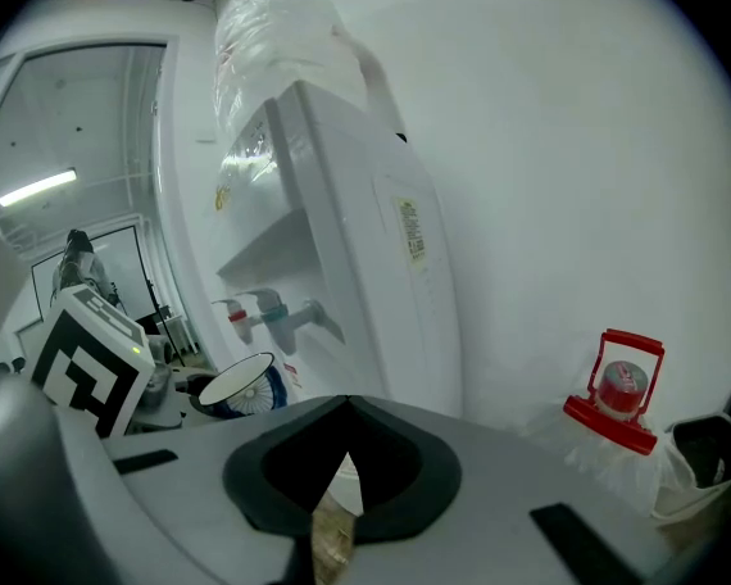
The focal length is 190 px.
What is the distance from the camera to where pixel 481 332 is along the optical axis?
0.338m

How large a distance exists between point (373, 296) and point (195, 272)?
764 mm

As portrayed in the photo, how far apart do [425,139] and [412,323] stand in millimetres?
319

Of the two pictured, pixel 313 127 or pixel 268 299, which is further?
pixel 268 299

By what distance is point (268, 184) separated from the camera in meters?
0.125

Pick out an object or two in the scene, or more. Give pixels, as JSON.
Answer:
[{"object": "cup", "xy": [236, 382]}]

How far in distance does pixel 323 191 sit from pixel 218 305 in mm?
741

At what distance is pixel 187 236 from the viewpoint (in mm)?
540

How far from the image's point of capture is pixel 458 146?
10.29 inches

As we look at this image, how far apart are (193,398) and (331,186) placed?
0.169 m

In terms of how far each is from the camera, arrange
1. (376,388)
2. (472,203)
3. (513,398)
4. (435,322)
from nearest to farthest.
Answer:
(376,388)
(435,322)
(472,203)
(513,398)

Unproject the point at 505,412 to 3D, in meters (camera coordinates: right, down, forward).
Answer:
(0.318, 0.266, 0.343)

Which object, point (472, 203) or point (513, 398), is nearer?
point (472, 203)

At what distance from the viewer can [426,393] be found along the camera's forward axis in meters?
0.205

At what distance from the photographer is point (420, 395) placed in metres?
0.188

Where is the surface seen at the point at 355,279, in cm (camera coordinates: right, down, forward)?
(-0.6, -0.8, 12.1)

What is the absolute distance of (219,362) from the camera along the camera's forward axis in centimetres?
60.4

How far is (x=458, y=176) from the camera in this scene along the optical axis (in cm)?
28.0
